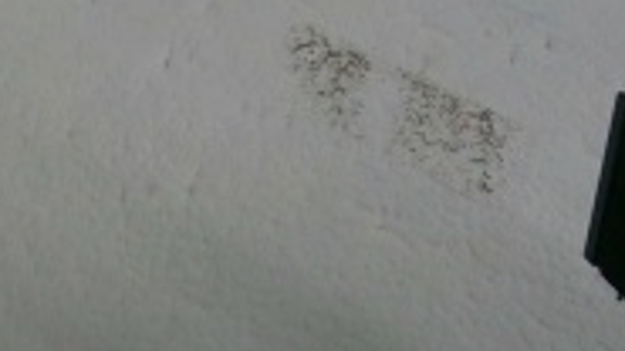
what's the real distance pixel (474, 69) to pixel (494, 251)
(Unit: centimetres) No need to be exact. 4
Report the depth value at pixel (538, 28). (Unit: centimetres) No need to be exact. 18
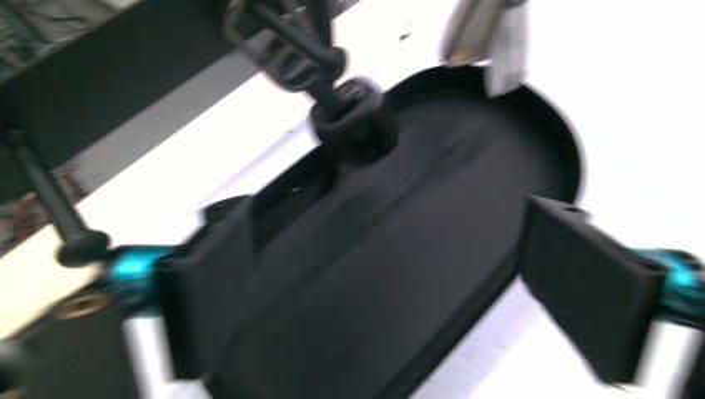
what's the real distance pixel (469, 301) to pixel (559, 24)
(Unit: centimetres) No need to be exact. 28
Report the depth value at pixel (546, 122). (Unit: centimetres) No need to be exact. 27
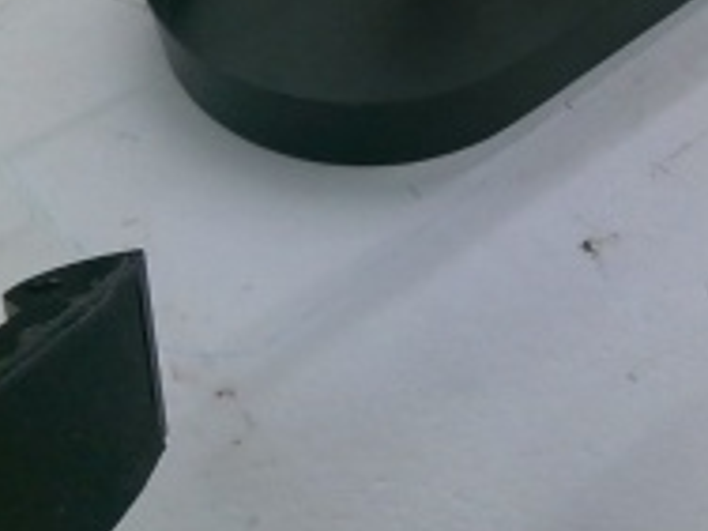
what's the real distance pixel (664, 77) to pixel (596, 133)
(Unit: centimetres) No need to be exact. 4
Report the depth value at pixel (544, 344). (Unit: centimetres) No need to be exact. 23
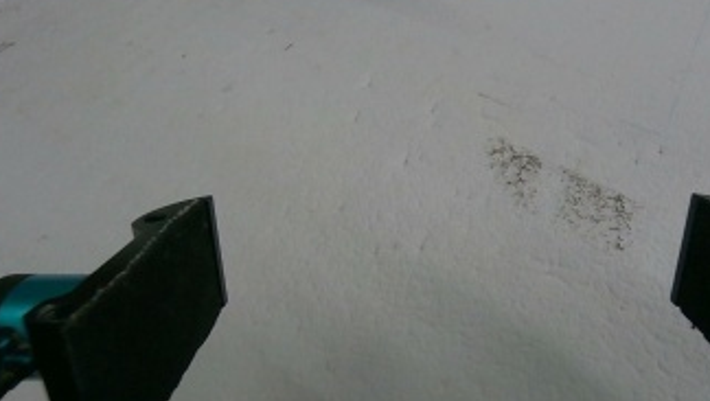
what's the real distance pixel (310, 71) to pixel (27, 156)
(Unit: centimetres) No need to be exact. 11
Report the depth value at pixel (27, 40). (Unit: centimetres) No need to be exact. 22
